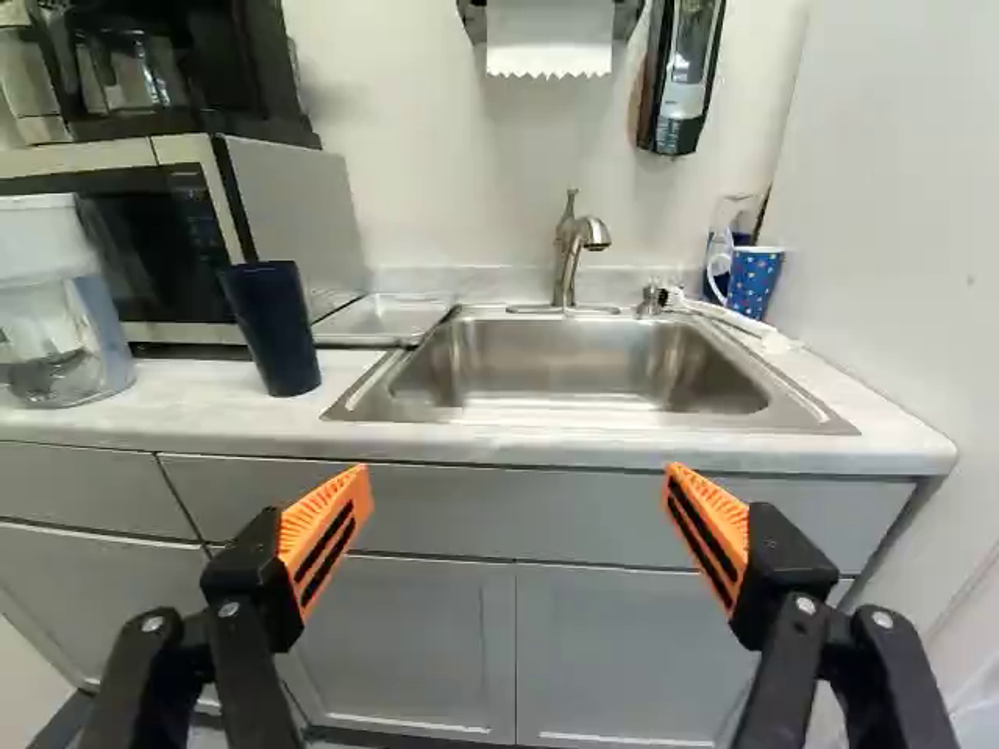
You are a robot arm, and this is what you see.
direction to move the dark cup at (266, 295) to reach the blue spotted cup at (757, 266), left or right: right
In this photo, the way the microwave at (175, 209) must go, left or right, to reach the blue spotted cup at (757, 266) is right.
toward the dark cup at (266, 295), the camera-relative depth direction for the blue spotted cup at (757, 266): closer
